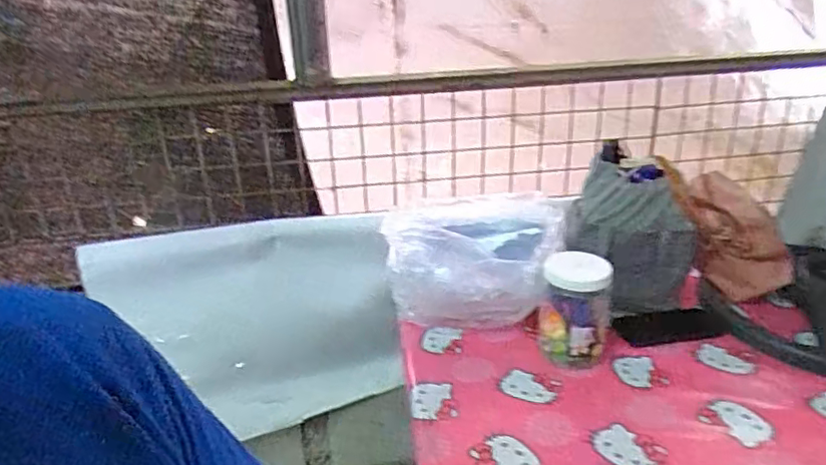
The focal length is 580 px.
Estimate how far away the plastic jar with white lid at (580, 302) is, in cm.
90.1
